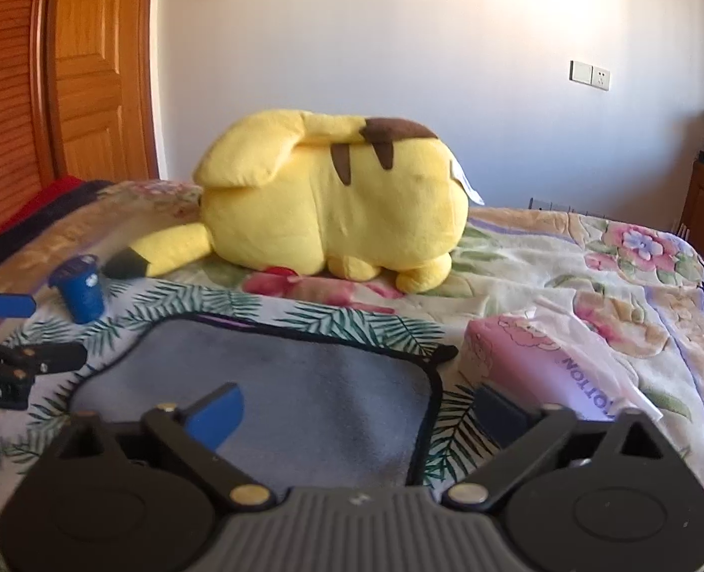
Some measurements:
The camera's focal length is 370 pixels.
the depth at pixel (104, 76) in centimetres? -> 111.1cm
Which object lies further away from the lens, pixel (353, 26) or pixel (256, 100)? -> Pixel (256, 100)
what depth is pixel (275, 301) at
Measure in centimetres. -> 41.0cm
